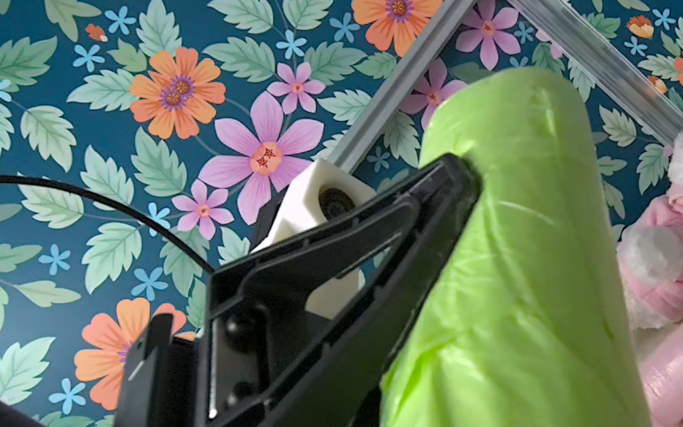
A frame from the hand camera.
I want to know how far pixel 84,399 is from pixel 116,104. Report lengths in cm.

32.1 cm

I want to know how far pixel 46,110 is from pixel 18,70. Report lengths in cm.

4.7 cm

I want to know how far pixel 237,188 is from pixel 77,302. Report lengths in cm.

21.0 cm

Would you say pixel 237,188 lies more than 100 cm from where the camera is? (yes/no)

no

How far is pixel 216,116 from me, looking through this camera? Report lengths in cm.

68.7 cm

